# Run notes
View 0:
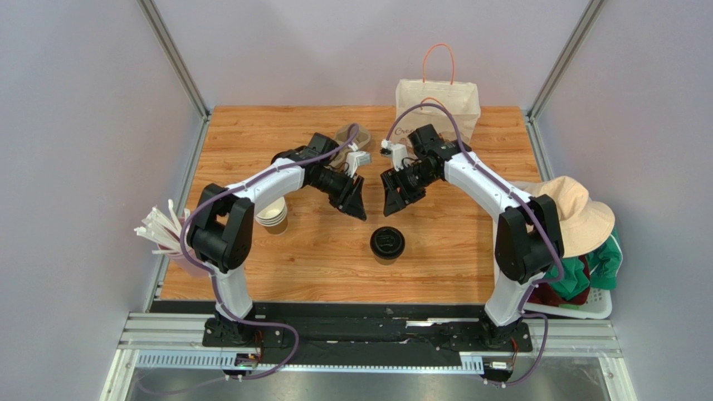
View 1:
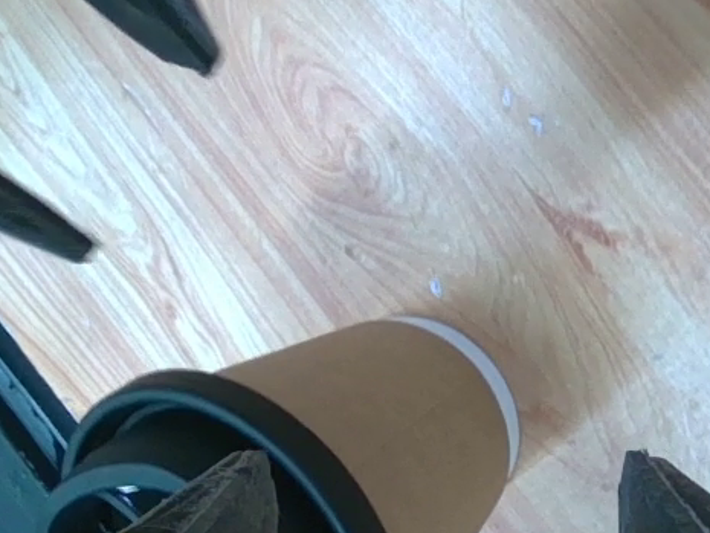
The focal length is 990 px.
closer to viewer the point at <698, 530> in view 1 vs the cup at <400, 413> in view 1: point at <698, 530> in view 1
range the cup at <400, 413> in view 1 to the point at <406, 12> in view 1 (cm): 10.2
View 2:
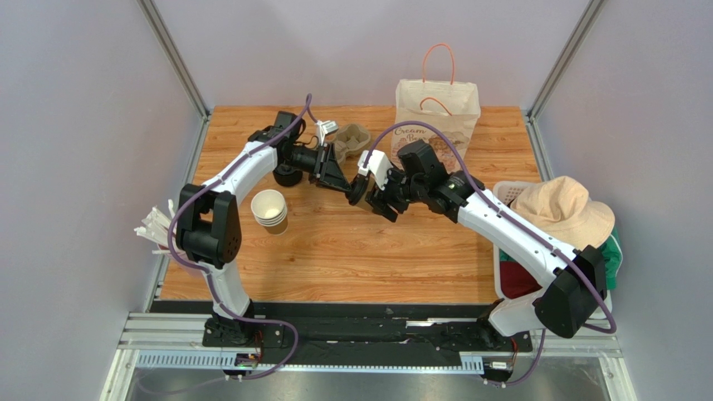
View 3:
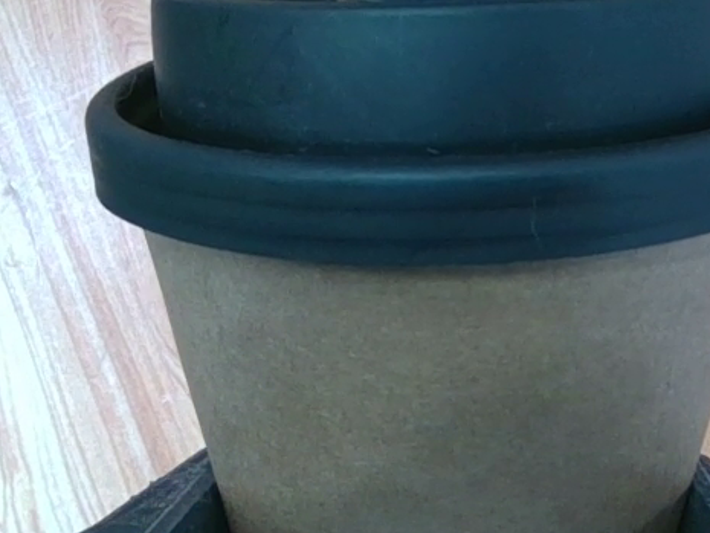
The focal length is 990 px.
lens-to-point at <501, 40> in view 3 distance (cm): 8.8
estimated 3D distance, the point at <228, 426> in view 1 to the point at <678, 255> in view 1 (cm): 11.3
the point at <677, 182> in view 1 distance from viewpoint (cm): 22.6
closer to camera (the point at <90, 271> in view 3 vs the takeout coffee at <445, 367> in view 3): takeout coffee at <445, 367> in view 3
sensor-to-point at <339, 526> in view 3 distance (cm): 11.2
